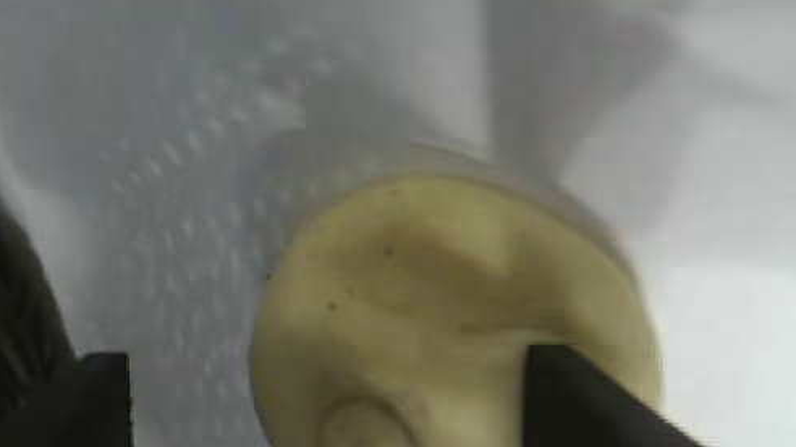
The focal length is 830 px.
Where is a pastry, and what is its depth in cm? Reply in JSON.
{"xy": [437, 344], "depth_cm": 12.3}
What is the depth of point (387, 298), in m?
0.128
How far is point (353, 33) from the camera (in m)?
0.139
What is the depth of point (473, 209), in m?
0.135
